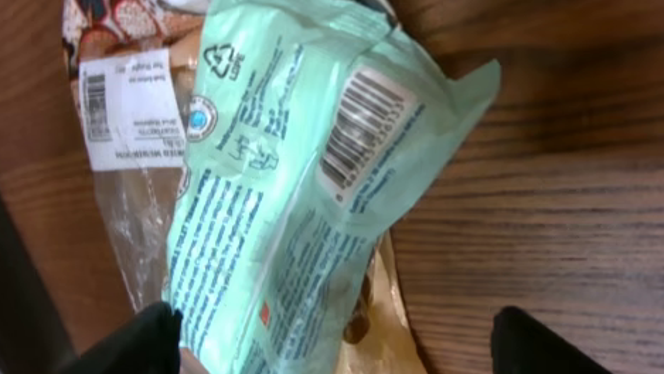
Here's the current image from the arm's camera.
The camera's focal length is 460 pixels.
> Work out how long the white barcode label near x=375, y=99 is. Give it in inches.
Best guess, 1.1 inches.
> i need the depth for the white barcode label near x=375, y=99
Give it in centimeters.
It's 10.1 centimeters away.
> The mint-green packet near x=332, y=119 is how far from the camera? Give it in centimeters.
The mint-green packet near x=332, y=119 sits about 10.7 centimeters away.
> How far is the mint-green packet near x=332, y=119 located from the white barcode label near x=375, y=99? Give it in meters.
That's roughly 0.012 meters.
